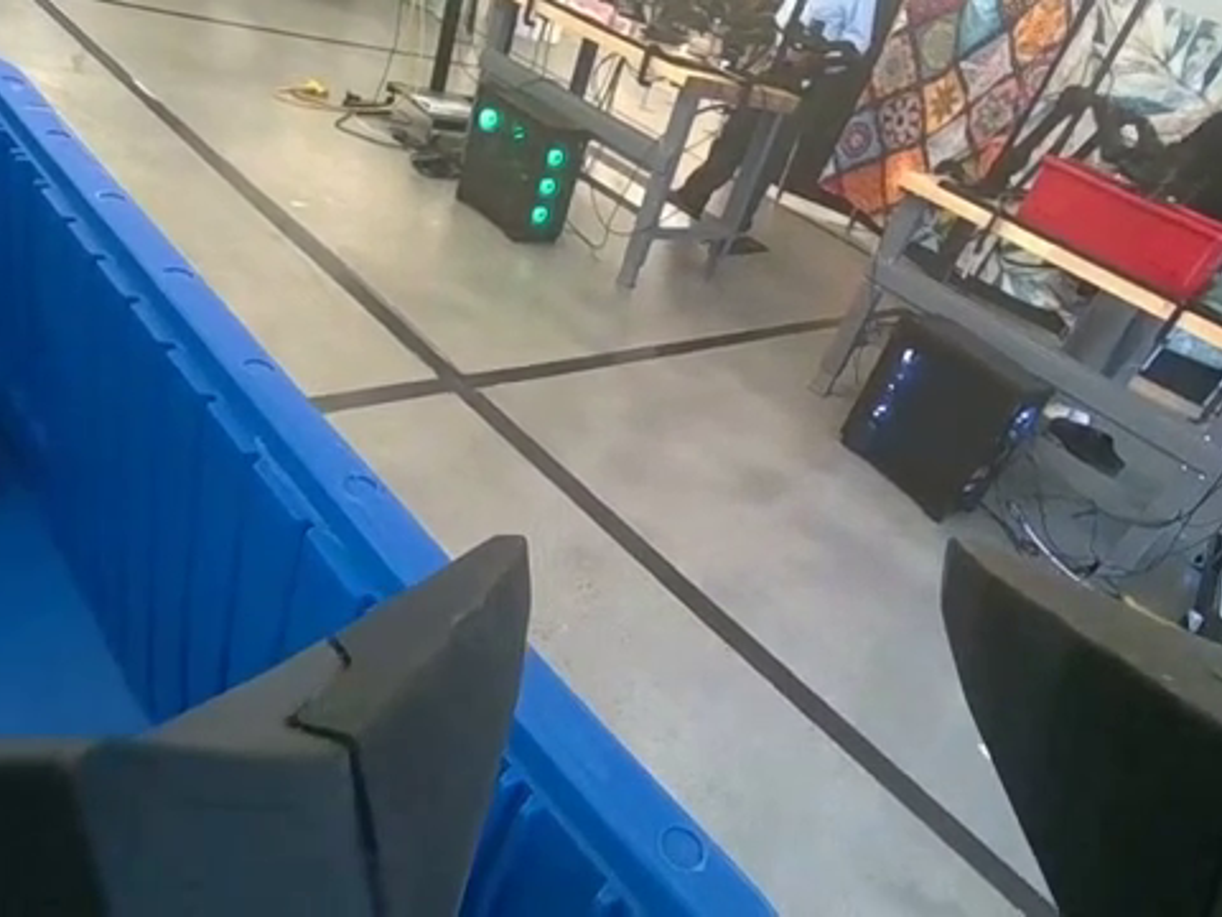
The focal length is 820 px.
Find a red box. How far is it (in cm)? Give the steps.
Pixel: (1151, 240)
Endpoints: (1112, 269), (1143, 197)
Size in the image = sqrt((1143 - 1112)^2 + (269 - 197)^2) = 78 px
Actual size: about 20.8 cm
Depth = focal length * actual size / size in the image = 820 * 20.8 / 78 = 218.7 cm
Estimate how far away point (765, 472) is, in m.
2.46
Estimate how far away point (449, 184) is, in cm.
358.2
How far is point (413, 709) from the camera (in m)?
0.07
